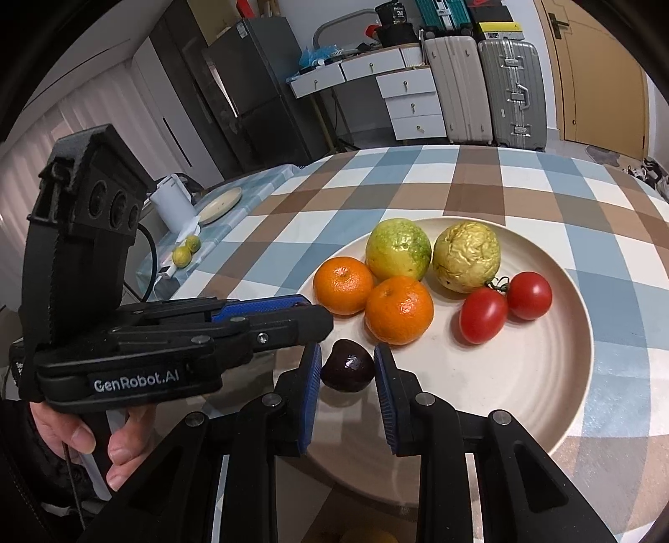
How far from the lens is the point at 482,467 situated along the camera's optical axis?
0.057m

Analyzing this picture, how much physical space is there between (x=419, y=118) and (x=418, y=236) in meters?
1.669

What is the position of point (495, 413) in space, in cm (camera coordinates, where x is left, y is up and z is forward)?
(-4.8, -4.0, 6.5)

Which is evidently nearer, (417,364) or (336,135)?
(417,364)

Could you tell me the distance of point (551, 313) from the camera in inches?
5.09

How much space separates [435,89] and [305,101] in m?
1.113

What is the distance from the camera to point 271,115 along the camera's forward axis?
5.675 feet

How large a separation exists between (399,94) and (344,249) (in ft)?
5.423

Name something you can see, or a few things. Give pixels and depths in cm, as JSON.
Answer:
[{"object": "plate", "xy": [523, 376], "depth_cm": 11.7}]

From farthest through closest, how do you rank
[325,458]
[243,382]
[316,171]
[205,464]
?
[316,171] > [243,382] > [325,458] > [205,464]

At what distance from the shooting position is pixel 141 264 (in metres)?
0.890

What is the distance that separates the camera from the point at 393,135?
1830 millimetres

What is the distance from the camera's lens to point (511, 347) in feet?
0.434

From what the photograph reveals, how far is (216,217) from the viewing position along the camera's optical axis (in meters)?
0.770

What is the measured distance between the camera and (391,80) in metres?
1.203

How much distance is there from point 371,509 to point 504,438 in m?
0.095

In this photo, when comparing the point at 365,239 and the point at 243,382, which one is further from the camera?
the point at 365,239

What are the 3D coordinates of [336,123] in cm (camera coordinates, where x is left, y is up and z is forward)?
(9.6, 153.5, 201.0)
